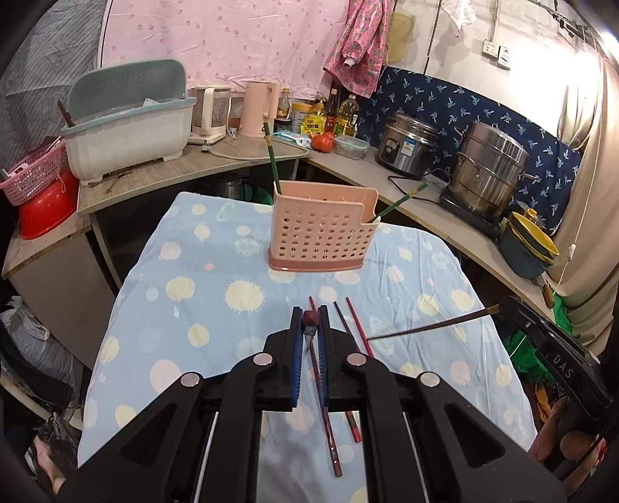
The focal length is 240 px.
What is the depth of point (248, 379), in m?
0.065
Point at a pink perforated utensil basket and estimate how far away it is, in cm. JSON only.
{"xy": [321, 231], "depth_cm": 39.3}
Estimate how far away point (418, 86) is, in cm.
93.2
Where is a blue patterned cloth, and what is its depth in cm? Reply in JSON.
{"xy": [445, 105], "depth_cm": 88.8}
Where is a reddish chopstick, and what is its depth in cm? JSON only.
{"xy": [351, 420], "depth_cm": 23.8}
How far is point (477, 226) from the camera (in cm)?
71.8
